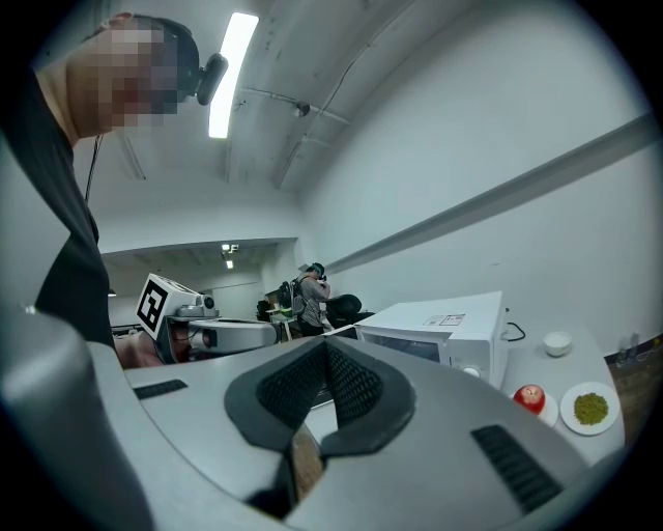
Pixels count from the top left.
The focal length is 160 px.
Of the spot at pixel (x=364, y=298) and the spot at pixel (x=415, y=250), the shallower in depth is the spot at pixel (x=415, y=250).
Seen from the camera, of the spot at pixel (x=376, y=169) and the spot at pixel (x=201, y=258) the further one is the spot at pixel (x=201, y=258).
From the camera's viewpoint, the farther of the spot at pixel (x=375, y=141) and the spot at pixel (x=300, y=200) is the spot at pixel (x=300, y=200).
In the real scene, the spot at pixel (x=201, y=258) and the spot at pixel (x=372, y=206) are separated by 4.9 meters, point to point.
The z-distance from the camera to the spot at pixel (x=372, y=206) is 1.6 meters.
